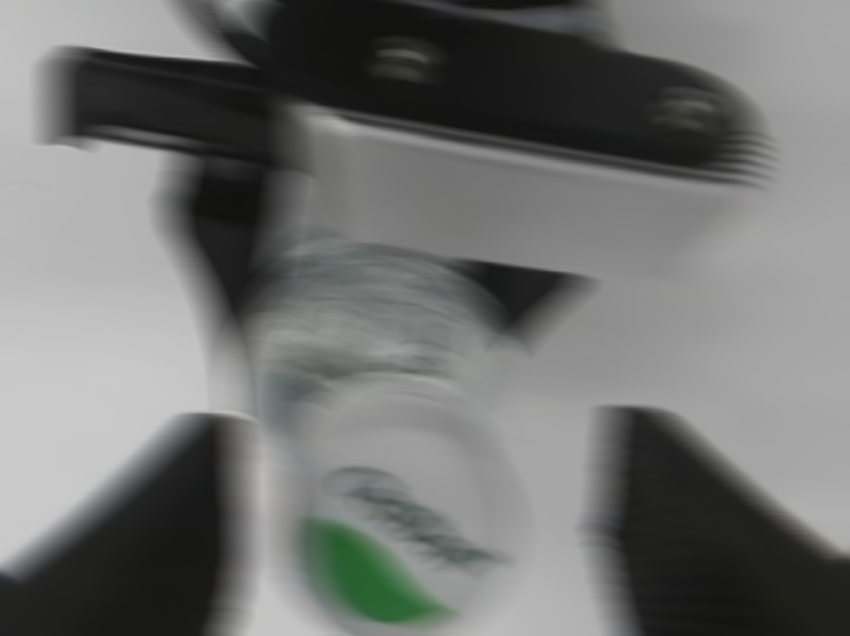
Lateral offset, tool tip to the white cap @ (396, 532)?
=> Left: 0.004 m.
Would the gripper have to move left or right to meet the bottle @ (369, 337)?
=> Left.
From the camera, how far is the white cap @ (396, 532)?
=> 0.114 m.
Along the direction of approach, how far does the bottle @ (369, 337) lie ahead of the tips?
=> 0.055 m.
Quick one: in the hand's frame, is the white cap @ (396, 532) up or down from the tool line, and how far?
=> Down: 0.002 m.
